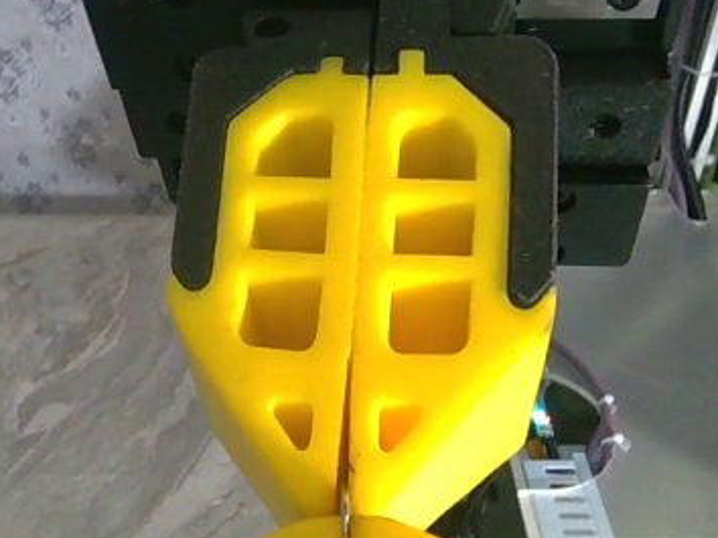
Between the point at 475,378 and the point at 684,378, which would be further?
the point at 684,378

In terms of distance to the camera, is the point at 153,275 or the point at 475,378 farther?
the point at 153,275

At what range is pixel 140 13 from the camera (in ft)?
0.43

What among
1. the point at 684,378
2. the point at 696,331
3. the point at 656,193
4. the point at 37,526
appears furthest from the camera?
the point at 656,193

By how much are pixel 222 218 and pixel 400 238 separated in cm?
2.4

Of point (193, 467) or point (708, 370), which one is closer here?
point (193, 467)

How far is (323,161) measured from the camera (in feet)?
0.38

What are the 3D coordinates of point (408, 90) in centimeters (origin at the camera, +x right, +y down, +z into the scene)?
(0.7, -2.5, 11.1)

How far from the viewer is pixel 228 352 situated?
10.0 cm

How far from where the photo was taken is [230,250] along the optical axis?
0.10m

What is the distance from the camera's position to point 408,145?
0.368 feet

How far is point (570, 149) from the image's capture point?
14.9 centimetres

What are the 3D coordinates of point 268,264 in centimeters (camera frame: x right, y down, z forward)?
(-1.2, -0.1, 10.3)

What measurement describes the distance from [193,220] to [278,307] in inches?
0.65

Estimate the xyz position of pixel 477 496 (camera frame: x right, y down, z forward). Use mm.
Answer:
(66, 126, 445)

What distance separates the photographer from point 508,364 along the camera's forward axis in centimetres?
9.7

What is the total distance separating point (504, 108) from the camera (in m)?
0.11

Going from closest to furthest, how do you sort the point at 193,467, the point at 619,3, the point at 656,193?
1. the point at 619,3
2. the point at 193,467
3. the point at 656,193

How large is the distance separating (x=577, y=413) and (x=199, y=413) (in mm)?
239

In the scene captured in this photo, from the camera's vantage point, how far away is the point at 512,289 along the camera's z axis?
0.326 ft

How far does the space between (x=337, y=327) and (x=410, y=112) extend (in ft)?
0.11

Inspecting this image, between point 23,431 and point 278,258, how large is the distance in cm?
43.7

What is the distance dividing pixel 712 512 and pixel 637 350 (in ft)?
0.45
